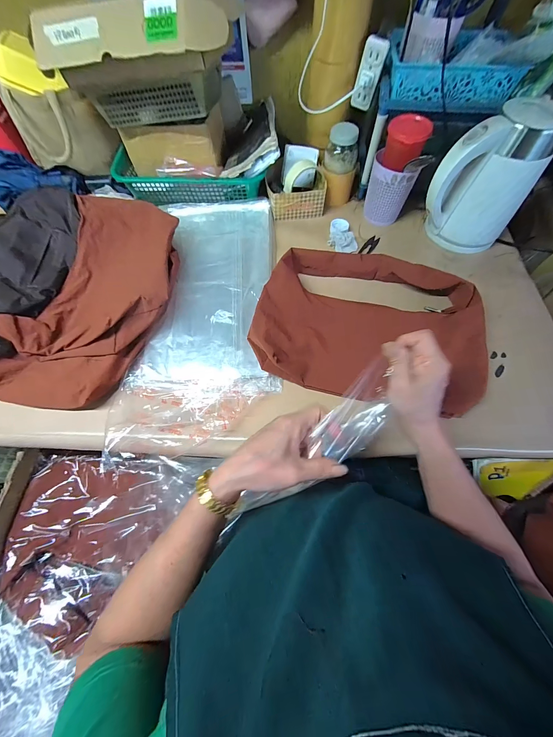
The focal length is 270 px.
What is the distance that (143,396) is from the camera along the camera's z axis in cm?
45.4

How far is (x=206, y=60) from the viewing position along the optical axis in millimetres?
441

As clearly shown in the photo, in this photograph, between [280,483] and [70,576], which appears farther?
[70,576]

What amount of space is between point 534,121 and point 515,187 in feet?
0.29

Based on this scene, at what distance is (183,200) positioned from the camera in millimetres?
647

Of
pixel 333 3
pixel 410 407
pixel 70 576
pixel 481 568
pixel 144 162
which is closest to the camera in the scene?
pixel 481 568

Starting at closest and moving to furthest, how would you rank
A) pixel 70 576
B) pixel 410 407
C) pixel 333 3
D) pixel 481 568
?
pixel 481 568 < pixel 410 407 < pixel 333 3 < pixel 70 576

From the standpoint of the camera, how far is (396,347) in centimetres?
31.8

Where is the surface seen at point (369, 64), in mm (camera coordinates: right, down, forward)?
(177, -578, 513)

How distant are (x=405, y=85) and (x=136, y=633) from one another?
89.8 cm

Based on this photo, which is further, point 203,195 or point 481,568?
point 203,195

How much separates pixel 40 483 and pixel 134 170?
74.8cm

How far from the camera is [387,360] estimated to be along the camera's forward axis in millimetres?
327

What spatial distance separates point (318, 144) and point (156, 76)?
0.37m

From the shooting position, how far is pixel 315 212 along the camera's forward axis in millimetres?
643

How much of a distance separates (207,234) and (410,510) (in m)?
0.63

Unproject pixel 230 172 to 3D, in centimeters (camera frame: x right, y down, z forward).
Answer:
(-9.9, -41.8, 57.6)

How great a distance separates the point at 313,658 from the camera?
15.7 cm

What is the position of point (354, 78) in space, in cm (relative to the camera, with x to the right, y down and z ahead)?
(15.7, -58.6, 54.5)

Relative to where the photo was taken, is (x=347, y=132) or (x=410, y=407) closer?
(x=410, y=407)

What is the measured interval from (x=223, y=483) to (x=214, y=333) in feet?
0.99

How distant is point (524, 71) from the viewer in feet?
1.53

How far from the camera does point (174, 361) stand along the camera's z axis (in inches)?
18.56
